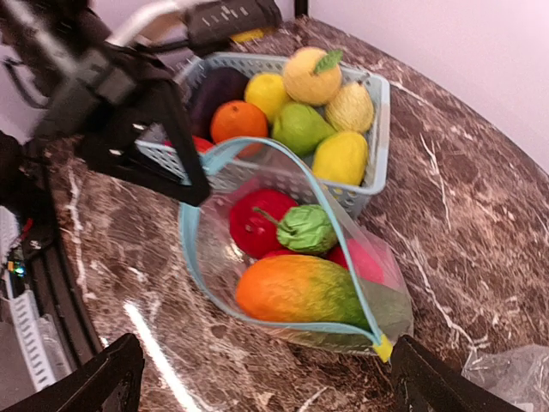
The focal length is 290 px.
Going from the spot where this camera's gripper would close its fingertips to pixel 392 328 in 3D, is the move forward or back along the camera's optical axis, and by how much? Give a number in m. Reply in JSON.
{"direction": "forward", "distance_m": 0.063}

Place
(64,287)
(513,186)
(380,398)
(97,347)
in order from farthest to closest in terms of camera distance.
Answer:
(513,186) > (64,287) > (97,347) > (380,398)

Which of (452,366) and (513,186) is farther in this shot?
(513,186)

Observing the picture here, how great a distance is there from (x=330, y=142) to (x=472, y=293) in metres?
0.255

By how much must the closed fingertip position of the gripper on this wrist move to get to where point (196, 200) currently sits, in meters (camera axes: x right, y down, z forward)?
(-0.045, -0.056, 0.090)

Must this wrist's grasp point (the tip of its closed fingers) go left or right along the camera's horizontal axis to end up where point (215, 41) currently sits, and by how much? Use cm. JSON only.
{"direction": "left", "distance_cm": 2.8}

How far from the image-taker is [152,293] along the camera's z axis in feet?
1.018

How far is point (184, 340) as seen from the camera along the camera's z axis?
11.10 inches

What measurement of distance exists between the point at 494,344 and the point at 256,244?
0.305 meters

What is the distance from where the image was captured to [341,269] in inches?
7.02

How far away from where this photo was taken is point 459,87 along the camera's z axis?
479mm

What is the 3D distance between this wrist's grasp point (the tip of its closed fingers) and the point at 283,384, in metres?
0.204

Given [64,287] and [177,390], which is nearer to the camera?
[177,390]

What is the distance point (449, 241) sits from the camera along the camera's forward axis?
320mm

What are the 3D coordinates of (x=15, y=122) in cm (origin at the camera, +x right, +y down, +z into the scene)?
(-52.6, -17.7, 44.3)

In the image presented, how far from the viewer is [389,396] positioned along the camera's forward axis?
237 mm

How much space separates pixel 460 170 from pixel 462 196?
0.164 ft

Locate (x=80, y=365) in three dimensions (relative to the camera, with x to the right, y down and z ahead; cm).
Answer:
(-21.9, 18.7, 26.4)

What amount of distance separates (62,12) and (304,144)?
0.293m

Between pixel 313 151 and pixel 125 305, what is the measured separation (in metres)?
0.299

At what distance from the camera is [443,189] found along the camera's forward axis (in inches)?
14.21

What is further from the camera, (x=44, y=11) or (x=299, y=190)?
(x=299, y=190)

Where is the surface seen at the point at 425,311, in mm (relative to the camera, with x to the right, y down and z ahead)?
(176, 116, 280)

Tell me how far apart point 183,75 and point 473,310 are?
0.497 m

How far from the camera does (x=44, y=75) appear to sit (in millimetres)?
122

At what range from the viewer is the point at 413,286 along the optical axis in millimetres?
297

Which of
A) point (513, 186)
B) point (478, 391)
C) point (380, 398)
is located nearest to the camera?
point (478, 391)
